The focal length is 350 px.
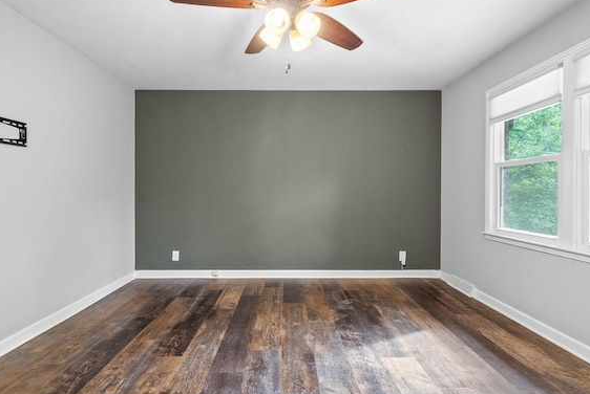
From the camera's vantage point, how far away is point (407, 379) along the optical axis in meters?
2.17

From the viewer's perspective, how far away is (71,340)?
273cm

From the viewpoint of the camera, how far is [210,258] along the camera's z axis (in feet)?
15.4

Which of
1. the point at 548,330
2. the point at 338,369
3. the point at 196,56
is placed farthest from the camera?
the point at 196,56

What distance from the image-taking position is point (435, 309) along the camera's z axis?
3.44 meters

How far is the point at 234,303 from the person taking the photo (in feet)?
11.9

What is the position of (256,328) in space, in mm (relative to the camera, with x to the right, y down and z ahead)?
(-320, 1093, 2945)

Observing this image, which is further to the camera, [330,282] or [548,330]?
[330,282]

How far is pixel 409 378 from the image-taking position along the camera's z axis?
218cm

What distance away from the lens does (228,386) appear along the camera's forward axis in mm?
2076

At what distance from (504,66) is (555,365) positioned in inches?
101

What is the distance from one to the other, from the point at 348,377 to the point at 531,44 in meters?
3.04

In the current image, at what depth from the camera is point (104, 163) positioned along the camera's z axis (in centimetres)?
393

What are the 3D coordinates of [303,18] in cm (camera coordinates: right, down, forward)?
(5, -102, 199)

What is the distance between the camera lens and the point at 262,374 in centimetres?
220

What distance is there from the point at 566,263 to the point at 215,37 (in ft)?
10.9

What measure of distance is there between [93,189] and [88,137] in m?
0.54

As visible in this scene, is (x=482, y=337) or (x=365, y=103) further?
(x=365, y=103)

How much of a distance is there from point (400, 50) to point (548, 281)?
2372 millimetres

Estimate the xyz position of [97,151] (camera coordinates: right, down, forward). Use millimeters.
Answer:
(-2130, -491, 3772)

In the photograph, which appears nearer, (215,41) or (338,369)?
(338,369)

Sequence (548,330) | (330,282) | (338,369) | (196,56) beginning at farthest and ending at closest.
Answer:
(330,282), (196,56), (548,330), (338,369)

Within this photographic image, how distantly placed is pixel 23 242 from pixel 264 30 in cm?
241
